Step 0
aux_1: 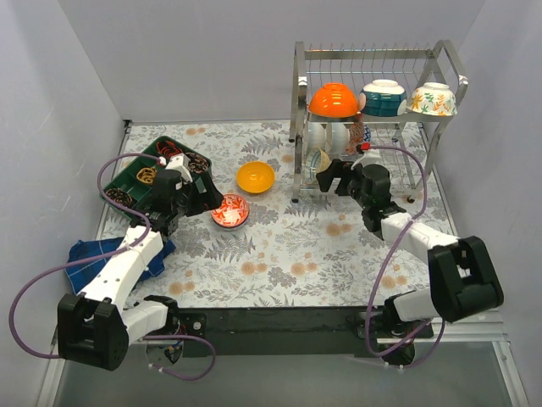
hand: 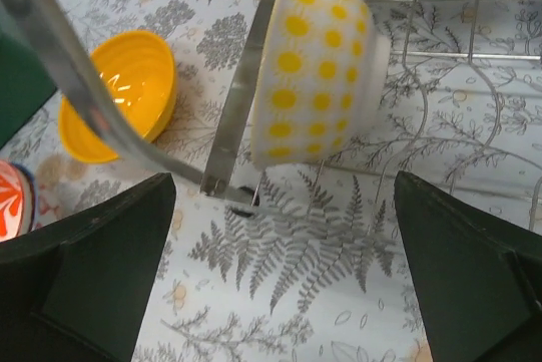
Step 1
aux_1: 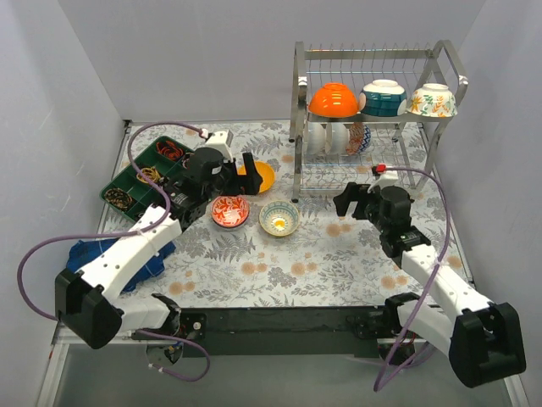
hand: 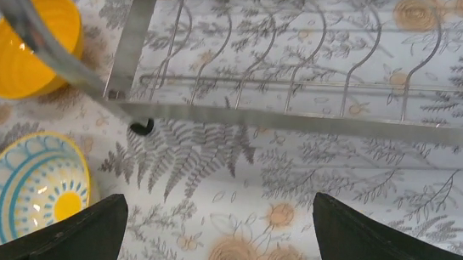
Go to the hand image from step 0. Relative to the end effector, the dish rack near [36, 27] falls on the left.
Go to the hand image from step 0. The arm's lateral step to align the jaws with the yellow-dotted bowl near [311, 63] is 0.5 inches to the right.
